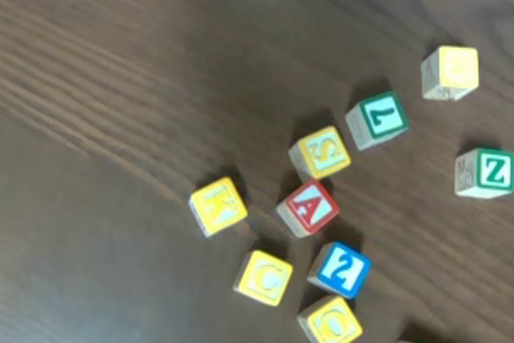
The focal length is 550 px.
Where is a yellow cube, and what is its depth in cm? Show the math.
Pixel: (263, 279)
Opposite edges: (243, 269), (285, 287)
Size in pixels = sqrt((285 - 243)^2 + (287 - 269)^2) = 46 px
True size: about 3.1 cm
Distance from the camera = focal length * true size / size in pixels = 550 * 3.1 / 46 = 37.1 cm
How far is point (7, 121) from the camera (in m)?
0.40
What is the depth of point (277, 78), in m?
0.42
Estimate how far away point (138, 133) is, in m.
0.41
